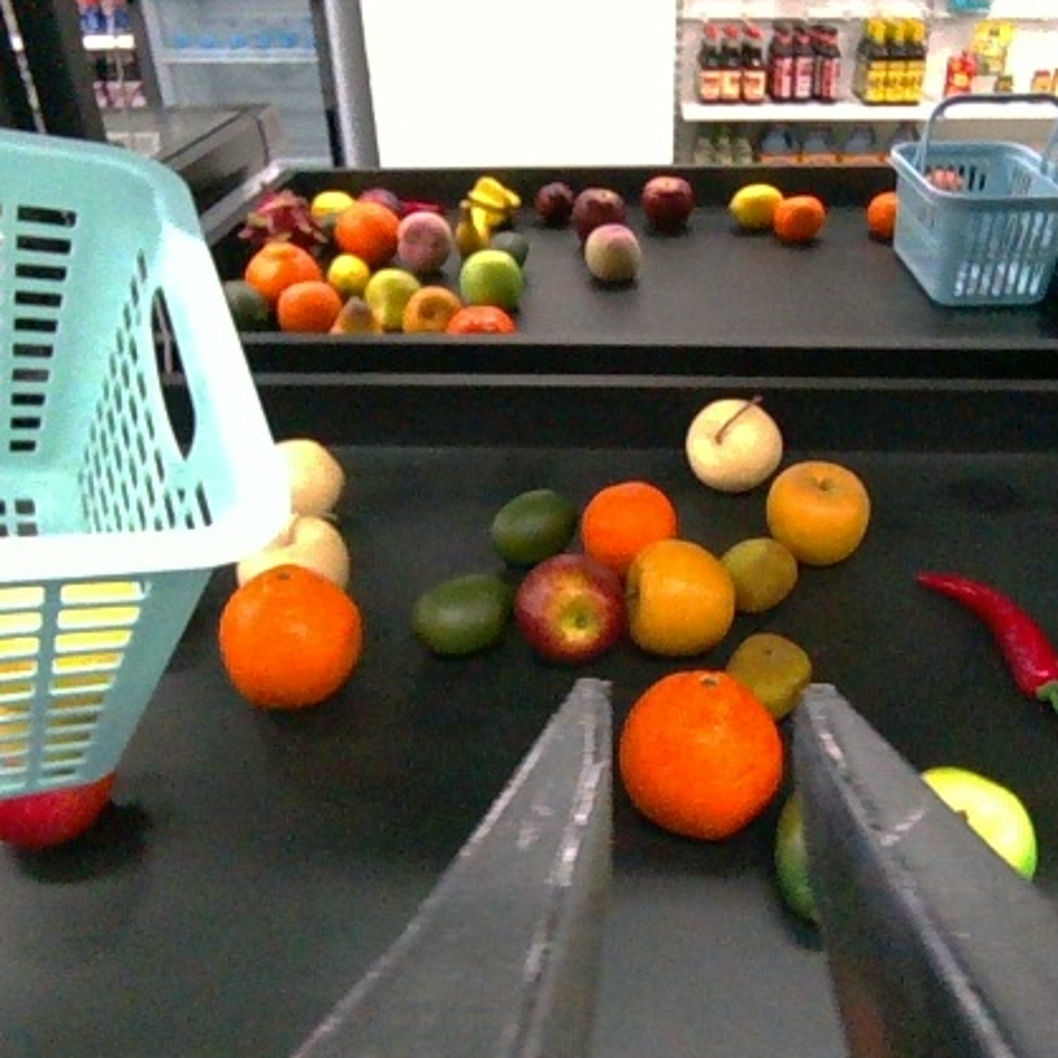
**Question:** Tell me the width of the orange in the real world. Answer in a sentence.
**Answer:** Edge to edge, the orange spans 9.8 cm.

**Question:** Depth reading at the orange? Answer in a sentence.
**Answer:** The z-distance from the camera to the orange is 57.3 cm.

